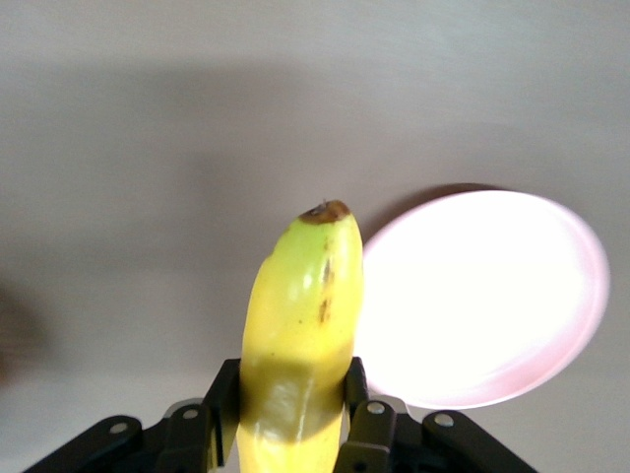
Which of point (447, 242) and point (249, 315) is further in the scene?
point (447, 242)

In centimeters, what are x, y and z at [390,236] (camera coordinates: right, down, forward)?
(5.2, -0.1, 27.1)

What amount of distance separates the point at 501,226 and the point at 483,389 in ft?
0.49

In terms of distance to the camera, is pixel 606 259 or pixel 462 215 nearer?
pixel 462 215

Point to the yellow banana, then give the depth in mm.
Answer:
(300, 326), 118 mm

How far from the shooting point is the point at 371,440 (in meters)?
0.10

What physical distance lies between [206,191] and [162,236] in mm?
51

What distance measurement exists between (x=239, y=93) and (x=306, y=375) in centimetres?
19.6

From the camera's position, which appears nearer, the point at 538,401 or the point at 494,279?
the point at 494,279

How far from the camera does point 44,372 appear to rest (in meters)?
0.34

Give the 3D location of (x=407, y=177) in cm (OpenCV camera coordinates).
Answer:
(6.4, -4.3, 27.3)

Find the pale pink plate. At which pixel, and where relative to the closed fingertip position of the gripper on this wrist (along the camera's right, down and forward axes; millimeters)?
[482,296], offset (143, -14, 139)

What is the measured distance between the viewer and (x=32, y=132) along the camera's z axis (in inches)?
10.18

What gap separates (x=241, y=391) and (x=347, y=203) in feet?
0.56

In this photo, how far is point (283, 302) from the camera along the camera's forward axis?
0.389ft

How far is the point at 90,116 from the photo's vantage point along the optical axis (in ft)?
0.84

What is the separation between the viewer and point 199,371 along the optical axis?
0.34 m

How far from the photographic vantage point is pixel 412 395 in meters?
0.32

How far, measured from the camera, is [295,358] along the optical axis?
120 mm
